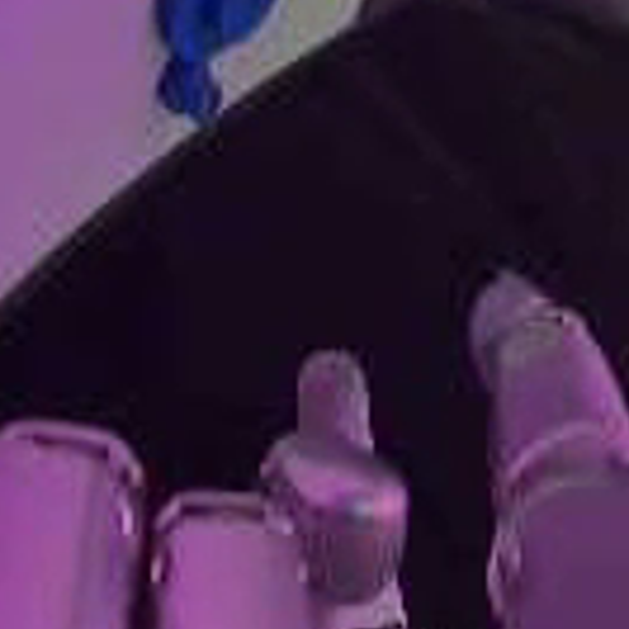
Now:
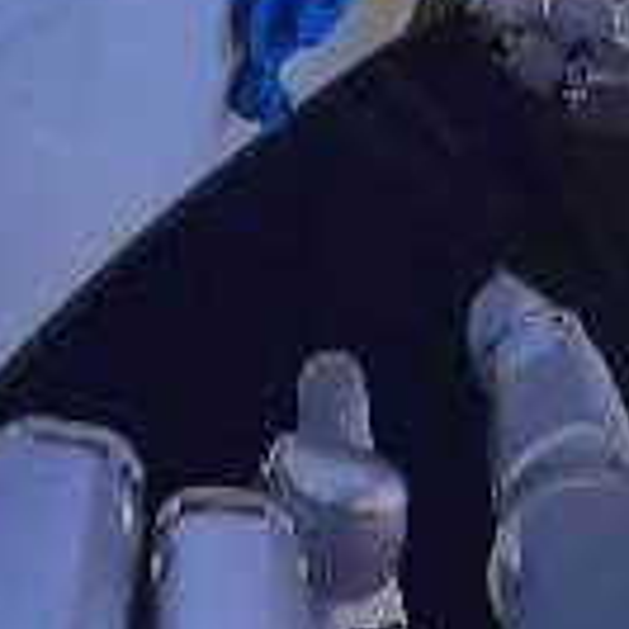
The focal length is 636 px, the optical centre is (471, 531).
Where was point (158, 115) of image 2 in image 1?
[85, 115]
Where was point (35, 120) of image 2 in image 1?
out of view
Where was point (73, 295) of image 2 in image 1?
[8, 296]
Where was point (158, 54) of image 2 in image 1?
[79, 54]
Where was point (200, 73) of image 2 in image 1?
[127, 71]
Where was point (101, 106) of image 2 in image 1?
[23, 108]
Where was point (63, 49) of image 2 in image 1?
out of view
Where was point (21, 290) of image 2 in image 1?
out of view
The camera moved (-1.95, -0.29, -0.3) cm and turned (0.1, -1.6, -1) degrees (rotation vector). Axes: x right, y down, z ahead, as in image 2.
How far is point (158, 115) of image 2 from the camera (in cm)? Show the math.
Same point in image 1: (85, 115)
Lens distortion: too large to triangulate
Depth by eye ~ 18.7 cm
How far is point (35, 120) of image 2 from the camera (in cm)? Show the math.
Same point in image 1: out of view, so can't triangulate
Depth by eye ~ 13.3 cm
